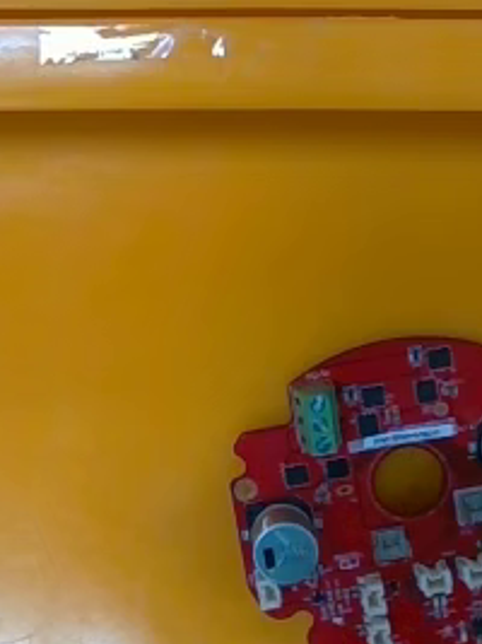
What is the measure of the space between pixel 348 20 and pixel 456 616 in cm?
16.2

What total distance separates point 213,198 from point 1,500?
99mm

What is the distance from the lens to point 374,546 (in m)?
0.248

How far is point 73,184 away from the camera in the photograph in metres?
0.229

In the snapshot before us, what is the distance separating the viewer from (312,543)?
231 millimetres

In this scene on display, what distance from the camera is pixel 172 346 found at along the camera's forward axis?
241 mm

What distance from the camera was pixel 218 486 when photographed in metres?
0.253

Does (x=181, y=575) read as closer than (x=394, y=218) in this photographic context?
No

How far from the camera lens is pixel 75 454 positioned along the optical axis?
0.818 ft

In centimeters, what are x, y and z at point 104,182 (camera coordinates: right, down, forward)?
(-3.3, -3.4, 22.9)

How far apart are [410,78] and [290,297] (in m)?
0.086

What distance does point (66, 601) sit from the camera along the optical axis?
0.262m

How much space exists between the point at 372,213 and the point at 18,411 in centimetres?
10.4

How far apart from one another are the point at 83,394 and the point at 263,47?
0.380 feet

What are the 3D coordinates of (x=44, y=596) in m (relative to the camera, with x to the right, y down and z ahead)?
(-0.055, 0.077, 0.261)

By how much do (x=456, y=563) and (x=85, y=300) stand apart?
0.385 feet

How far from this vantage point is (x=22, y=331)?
9.41 inches

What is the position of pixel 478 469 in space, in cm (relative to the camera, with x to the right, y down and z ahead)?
(6.1, 3.8, 24.7)

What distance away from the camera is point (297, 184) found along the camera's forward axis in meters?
0.231

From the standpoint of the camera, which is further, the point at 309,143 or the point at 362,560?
the point at 362,560

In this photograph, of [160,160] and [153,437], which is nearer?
[160,160]
